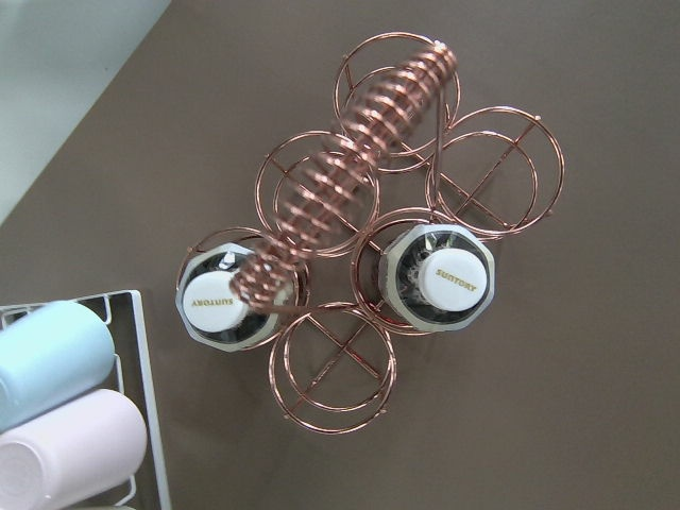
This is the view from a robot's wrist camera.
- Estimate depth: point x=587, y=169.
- Point x=587, y=169 sits about 43.6cm away.
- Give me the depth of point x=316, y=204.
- 14.8cm.
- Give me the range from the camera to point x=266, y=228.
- It's 45.3cm away.
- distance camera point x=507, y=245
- Maybe 43.9cm.
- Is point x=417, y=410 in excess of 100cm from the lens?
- no
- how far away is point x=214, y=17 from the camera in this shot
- It's roughly 47.1cm from the lens.
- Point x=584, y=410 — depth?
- 42.7cm.
